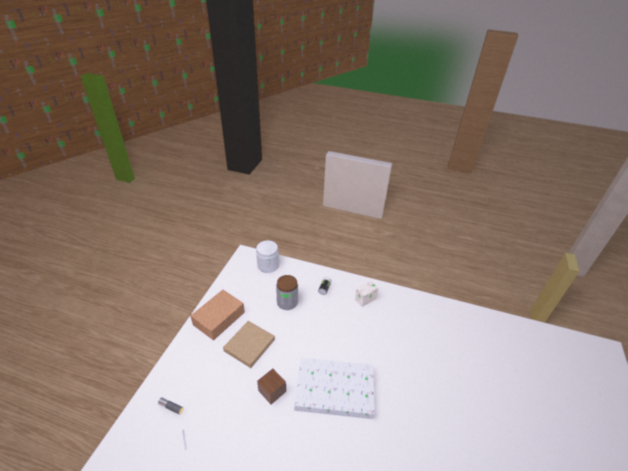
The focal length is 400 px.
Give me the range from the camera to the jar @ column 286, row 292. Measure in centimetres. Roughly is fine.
129 centimetres
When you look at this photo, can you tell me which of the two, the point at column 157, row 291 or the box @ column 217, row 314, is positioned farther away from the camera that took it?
The point at column 157, row 291
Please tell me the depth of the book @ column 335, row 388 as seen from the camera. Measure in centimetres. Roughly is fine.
111 centimetres
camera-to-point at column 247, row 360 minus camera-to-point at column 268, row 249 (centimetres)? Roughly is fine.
-26 centimetres
